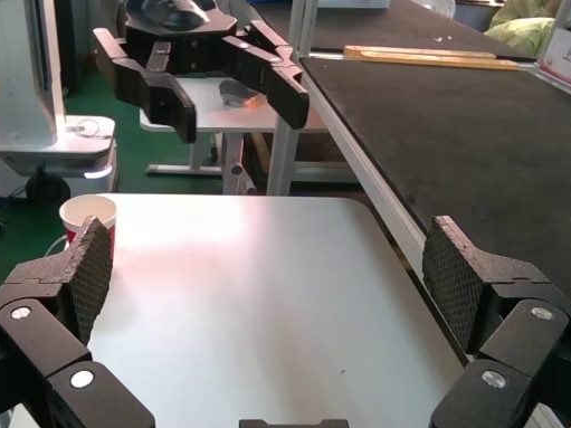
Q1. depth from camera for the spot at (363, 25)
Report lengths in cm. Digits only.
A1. 152.0

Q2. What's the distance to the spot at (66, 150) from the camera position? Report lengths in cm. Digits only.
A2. 217.3

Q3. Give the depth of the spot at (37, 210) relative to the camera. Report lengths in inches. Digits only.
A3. 87.0

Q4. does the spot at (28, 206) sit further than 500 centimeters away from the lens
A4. nope

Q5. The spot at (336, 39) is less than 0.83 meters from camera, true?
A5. nope

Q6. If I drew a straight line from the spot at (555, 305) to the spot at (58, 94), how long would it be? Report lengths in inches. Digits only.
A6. 97.2

